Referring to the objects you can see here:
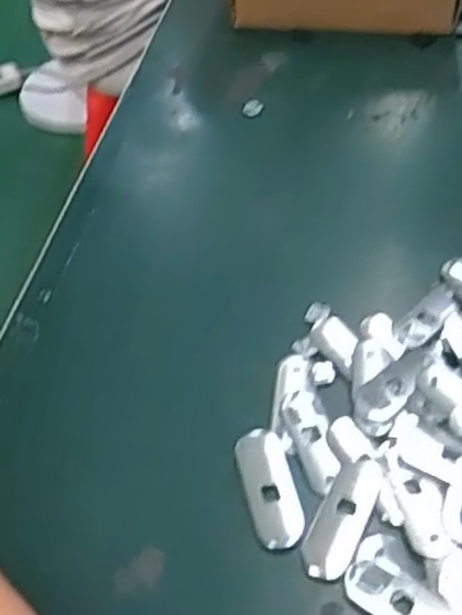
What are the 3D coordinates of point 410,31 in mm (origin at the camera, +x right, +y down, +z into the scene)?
(128, -198, 556)

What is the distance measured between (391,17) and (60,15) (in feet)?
1.623

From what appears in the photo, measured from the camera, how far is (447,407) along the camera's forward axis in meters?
0.350

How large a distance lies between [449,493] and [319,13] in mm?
367

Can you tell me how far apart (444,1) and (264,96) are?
0.147 m

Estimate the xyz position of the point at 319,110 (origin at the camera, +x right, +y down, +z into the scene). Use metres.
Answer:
(0.058, -0.131, 0.519)

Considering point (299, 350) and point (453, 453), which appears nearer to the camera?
point (453, 453)

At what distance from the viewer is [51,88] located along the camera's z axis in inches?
63.91

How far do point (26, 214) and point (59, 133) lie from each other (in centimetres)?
20.8

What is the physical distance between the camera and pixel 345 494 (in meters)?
0.334

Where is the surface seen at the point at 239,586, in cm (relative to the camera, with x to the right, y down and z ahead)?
(0.3, 10.4, 31.5)

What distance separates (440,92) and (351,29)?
3.25 inches

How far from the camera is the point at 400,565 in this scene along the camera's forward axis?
317 millimetres

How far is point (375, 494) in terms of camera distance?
1.103 ft

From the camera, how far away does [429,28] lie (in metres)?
0.553

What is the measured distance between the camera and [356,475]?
0.340 meters

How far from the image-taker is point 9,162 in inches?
61.61

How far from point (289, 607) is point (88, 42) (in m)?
0.767

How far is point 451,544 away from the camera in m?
0.319
